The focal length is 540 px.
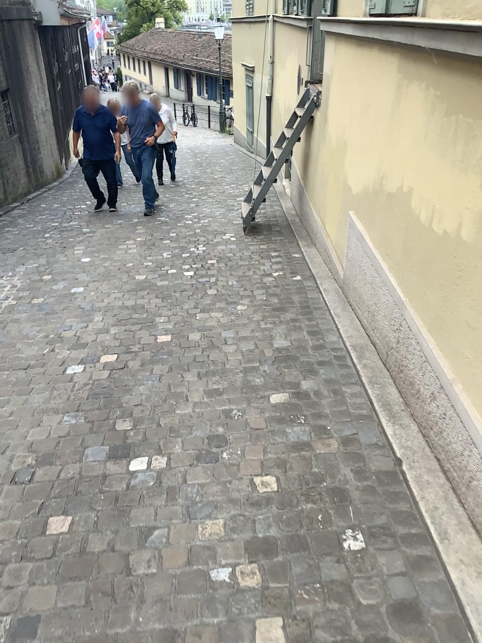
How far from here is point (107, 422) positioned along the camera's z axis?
2.54m

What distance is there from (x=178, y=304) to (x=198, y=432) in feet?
5.27

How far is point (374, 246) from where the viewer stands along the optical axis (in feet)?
9.77

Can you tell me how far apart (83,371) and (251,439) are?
1.16m

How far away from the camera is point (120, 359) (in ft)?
10.3

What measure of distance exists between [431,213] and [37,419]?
201 centimetres

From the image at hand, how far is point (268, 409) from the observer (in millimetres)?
2576

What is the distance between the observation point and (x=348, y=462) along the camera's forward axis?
2182 mm

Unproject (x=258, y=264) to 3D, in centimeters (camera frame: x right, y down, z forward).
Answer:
(17, -45, 475)

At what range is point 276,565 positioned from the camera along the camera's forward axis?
5.64 feet

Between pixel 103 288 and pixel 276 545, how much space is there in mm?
2945

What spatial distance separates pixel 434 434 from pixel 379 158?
1561 millimetres

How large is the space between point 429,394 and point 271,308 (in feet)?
5.93

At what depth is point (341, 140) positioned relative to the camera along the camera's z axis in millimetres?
3918

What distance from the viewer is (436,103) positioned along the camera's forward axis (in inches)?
80.8

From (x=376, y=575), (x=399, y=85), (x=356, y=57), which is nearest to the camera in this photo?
(x=376, y=575)

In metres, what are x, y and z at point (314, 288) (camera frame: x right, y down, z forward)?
(0.56, -0.20, 4.10)

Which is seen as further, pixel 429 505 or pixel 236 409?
pixel 236 409

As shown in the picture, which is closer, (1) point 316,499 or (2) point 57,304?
(1) point 316,499

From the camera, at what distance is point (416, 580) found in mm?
1641

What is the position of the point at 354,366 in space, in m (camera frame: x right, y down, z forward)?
(0.61, 0.28, 2.89)

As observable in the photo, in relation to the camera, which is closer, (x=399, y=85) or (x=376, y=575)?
(x=376, y=575)

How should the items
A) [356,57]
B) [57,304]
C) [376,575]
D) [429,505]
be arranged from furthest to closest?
[57,304], [356,57], [429,505], [376,575]
